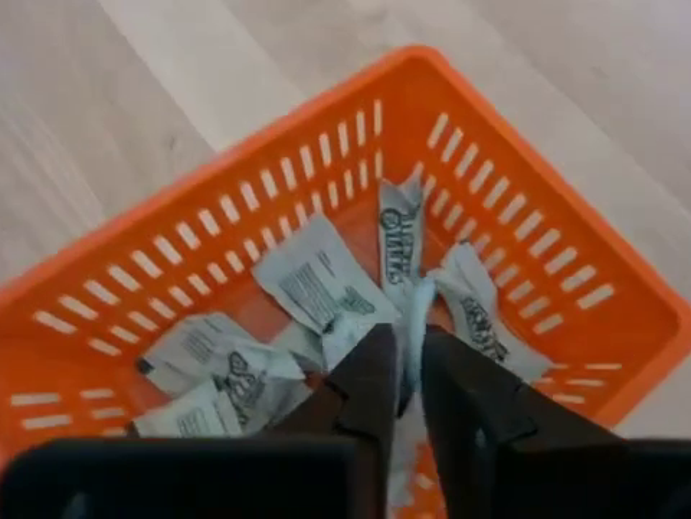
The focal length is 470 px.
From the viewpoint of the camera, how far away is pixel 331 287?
0.541 ft

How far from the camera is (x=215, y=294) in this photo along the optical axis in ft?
0.531

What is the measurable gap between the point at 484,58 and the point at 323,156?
0.111 metres

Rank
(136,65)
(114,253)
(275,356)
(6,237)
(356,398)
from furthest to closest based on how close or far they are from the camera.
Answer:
(136,65)
(6,237)
(275,356)
(114,253)
(356,398)

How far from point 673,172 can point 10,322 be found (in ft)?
0.784

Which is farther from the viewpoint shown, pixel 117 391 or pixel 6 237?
pixel 6 237

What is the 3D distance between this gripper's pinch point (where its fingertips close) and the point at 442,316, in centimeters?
6.3

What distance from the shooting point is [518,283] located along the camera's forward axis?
6.15 inches

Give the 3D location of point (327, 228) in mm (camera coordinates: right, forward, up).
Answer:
(-6, 168, 11)

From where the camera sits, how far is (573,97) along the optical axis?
8.03 inches

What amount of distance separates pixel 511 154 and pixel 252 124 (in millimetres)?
114

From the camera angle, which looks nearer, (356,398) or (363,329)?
(356,398)

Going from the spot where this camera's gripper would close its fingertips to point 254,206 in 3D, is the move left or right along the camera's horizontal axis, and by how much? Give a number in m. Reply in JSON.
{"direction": "left", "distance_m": 0.041}

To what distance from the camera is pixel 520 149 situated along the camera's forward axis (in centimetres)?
12.7

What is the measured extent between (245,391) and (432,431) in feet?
0.240

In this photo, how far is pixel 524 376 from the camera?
0.152 meters

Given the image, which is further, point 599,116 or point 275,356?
point 599,116

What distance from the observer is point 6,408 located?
10.9 centimetres

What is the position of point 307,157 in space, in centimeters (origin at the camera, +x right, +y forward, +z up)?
(-1.3, 15.9, 3.4)

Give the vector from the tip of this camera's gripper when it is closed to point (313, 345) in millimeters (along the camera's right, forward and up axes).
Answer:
(-25, 51, -10)

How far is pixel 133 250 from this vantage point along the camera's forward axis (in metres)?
0.125

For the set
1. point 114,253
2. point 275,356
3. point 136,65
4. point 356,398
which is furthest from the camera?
point 136,65

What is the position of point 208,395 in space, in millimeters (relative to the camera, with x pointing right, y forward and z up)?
(-43, 146, -42)

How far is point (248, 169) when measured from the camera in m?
0.129

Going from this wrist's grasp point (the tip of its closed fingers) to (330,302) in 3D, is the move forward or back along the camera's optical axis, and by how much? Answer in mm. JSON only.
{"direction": "forward", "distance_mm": 55}

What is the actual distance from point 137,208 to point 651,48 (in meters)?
0.235

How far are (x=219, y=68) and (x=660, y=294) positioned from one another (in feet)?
0.621
